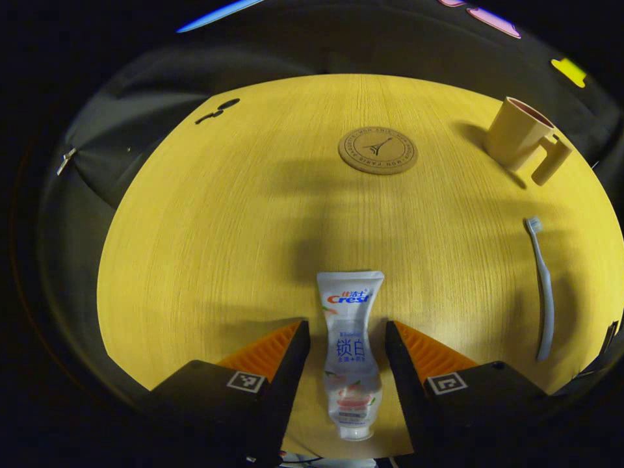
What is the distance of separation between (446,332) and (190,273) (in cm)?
24.2

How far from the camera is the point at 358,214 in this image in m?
0.184

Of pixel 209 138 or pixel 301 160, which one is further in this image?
pixel 209 138

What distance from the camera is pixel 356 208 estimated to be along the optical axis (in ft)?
0.613

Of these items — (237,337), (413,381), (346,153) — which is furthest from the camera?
(346,153)

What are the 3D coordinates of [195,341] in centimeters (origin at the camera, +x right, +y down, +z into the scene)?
(-11.9, 11.3, 15.2)

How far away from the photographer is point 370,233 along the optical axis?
174 millimetres

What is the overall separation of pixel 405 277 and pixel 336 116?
0.875ft

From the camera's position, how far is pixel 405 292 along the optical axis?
14.5 cm

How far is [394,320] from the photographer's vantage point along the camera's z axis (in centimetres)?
12.9

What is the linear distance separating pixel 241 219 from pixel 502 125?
330mm

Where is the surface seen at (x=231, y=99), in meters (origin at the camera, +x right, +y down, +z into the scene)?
(-0.211, -0.358, 0.371)

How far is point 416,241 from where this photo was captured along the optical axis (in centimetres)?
16.4

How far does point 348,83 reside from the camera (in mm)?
331

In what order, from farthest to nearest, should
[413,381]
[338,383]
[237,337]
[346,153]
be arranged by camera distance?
[346,153] > [237,337] > [338,383] > [413,381]

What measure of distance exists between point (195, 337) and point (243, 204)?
0.160m

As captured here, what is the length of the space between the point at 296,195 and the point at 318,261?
0.080 m

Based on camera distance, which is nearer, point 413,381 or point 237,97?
point 413,381

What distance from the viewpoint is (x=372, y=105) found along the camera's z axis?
0.271 meters

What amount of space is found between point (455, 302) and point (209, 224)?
0.251 m

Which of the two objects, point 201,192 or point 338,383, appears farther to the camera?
point 201,192

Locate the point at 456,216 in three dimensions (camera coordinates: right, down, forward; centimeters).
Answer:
(13.9, -2.1, 16.6)

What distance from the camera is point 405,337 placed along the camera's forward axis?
10.5 cm
